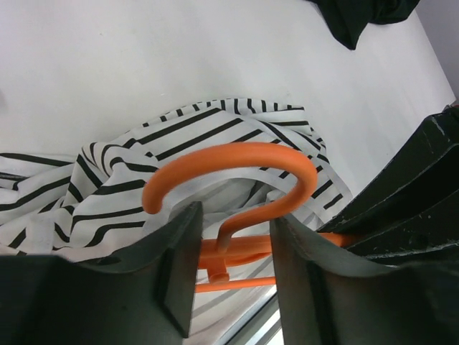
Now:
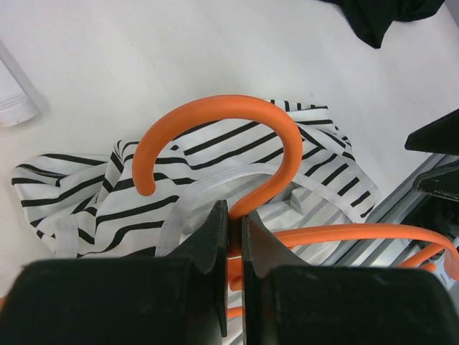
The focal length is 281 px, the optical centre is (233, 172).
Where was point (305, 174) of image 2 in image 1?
[280, 176]
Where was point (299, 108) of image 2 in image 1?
[276, 109]
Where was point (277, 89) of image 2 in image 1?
[255, 89]
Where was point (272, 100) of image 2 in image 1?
[248, 100]
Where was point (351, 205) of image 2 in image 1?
[324, 207]
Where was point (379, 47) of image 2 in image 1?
[354, 48]
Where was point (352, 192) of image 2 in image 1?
[325, 195]
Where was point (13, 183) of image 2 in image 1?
out of view
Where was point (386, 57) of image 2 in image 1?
[360, 59]
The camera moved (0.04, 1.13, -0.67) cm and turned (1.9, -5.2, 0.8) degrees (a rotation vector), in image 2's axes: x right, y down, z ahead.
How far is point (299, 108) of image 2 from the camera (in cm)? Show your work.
Match in image 1: (276, 109)
Lens distortion: small
Without the rotation = (276, 109) rotated by (-1.9, 5.2, -0.8) degrees = (301, 117)
Shift in y = 117 − 108 = 9 px, too small to triangulate
Estimated depth ≈ 35.4 cm
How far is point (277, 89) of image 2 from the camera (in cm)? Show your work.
Match in image 1: (255, 89)
Lens distortion: small
Without the rotation = (255, 89) rotated by (-1.9, 5.2, -0.8) degrees = (279, 98)
Shift in y = 98 − 89 = 9 px, too small to triangulate
Estimated depth ≈ 34.9 cm
